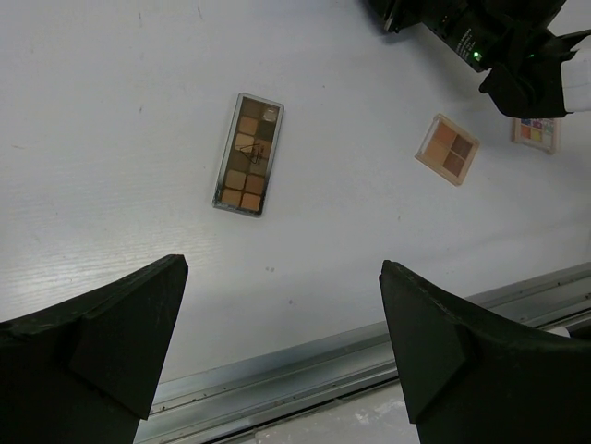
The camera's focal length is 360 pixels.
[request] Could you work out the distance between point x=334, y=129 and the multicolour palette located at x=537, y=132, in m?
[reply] 0.299 metres
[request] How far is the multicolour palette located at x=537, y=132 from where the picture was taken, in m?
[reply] 0.495 metres
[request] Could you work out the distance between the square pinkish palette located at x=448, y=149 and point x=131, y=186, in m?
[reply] 0.371 metres
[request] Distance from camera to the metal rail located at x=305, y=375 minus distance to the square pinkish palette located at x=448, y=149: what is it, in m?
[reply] -0.079 metres
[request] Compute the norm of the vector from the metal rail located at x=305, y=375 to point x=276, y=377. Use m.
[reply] 0.030 metres
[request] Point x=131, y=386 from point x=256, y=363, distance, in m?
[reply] 0.276 metres
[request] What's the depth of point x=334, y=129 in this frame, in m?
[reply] 0.420 metres
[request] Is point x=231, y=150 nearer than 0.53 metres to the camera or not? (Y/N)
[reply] Y
